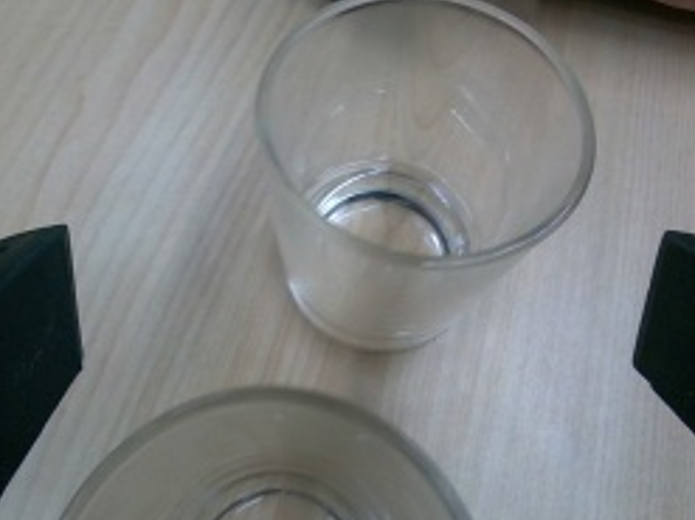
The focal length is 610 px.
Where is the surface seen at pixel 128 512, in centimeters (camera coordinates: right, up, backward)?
(-3.7, -4.3, -10.2)

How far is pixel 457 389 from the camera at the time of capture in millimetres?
197

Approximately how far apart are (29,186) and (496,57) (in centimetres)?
16.5

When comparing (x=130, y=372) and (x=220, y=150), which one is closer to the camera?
(x=130, y=372)

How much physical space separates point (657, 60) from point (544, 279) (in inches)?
4.47

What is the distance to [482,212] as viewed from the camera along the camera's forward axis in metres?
0.195

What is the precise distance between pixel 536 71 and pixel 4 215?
0.587 ft

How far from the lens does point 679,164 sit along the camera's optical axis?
23.5cm

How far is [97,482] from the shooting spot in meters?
0.101

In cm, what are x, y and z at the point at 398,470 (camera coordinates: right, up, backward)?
(0.8, -3.6, -10.7)

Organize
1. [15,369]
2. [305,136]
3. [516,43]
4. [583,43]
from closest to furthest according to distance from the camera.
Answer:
[15,369] < [516,43] < [305,136] < [583,43]

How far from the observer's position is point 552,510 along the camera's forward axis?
0.608ft

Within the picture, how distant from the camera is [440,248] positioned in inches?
8.37

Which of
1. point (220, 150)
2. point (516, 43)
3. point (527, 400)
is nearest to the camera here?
point (516, 43)

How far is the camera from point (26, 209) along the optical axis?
208 millimetres

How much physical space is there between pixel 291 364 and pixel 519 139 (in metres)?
0.096

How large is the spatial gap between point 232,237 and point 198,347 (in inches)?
1.57

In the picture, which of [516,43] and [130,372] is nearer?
[516,43]

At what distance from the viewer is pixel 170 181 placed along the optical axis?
0.711 ft

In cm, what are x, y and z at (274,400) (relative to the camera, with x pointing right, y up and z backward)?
(-1.3, -2.5, -10.9)

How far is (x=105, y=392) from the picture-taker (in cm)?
18.7

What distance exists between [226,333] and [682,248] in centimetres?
14.1

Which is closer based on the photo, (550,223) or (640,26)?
(550,223)
